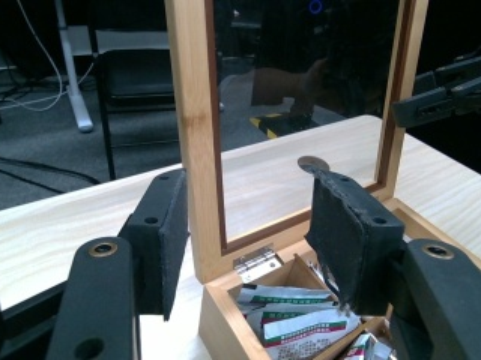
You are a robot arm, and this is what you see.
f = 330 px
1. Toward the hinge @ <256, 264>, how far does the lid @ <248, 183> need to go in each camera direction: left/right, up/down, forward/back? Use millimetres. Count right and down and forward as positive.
[+7, +63, +13]
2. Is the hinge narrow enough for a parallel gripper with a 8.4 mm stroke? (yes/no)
no
